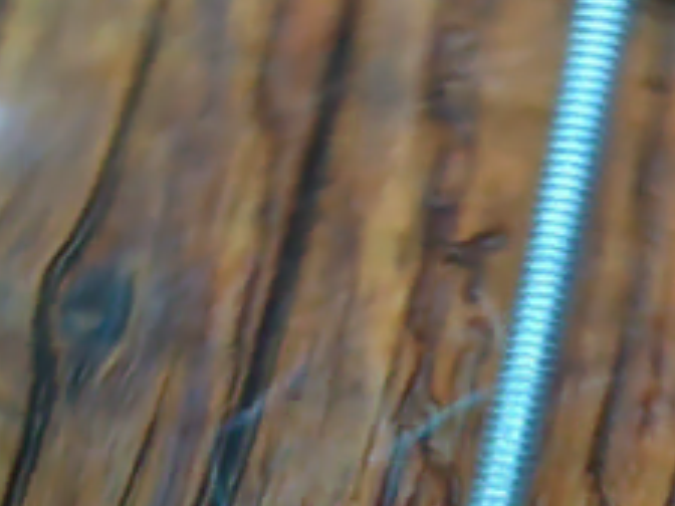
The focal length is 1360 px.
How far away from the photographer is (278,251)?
0.364 m

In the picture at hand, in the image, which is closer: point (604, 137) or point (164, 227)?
point (604, 137)

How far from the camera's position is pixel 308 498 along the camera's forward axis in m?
0.359

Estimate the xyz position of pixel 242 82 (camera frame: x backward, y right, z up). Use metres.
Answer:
(-0.369, -0.025, 0.045)

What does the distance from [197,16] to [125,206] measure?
2.13 inches

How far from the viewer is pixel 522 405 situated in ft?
1.073

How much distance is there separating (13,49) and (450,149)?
121mm

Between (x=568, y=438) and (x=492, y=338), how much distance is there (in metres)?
0.032

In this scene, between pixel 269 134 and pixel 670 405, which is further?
pixel 269 134

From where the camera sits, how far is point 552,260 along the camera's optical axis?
0.328 metres

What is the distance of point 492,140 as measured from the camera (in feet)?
1.160

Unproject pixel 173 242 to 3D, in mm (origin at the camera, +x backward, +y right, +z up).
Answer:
(-370, -43, 3)

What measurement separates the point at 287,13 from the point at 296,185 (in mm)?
46

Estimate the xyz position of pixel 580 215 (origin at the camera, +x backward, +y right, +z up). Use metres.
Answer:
(-0.330, 0.059, 0.009)

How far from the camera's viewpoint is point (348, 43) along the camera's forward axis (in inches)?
14.31

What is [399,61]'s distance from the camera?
0.360 metres

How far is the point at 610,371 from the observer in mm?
343

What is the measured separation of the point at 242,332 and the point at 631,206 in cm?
10.7

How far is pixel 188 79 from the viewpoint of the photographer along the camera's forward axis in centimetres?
37.2
